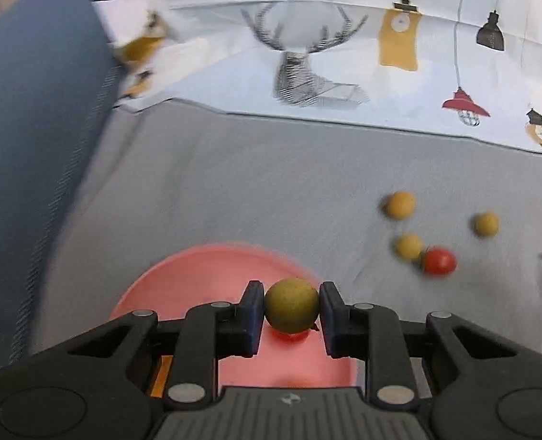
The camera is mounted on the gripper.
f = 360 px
**What is the distance between the camera and the point at [340, 28]?**
0.45m

**In terms of distance from the camera, by what margin does the point at [464, 155] exceed the point at [372, 328]?**
0.30m

**what is distance of the point at [459, 381] to the camera**
0.06m

**Roughly how far is the point at [464, 155] from the point at [459, 381] in the actual scene?**
0.41m

**What's the camera's distance to the point at [339, 334]?**
0.10m

**How far is the point at [371, 337] away from the point at [340, 28]?**
0.48m

**camera to the point at [371, 337] distance pls**
0.09m

**What distance separates the point at [352, 66] from the camera?**
0.46m

